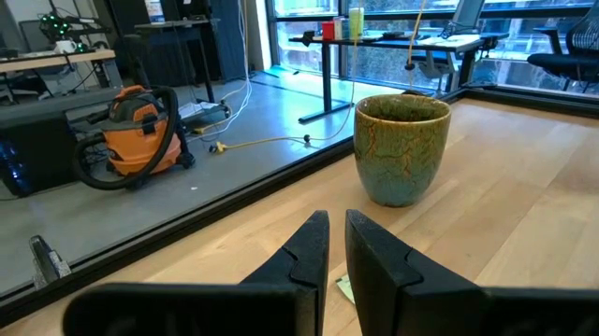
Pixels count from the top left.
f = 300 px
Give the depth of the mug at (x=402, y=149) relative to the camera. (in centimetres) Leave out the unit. 30.1
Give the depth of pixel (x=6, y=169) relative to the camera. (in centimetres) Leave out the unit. 214.8
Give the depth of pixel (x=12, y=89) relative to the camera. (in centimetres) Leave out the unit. 311.0
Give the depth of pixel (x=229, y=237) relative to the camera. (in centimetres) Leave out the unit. 33.3
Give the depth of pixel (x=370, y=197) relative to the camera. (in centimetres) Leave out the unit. 36.9
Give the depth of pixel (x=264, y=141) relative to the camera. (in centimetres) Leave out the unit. 287.3
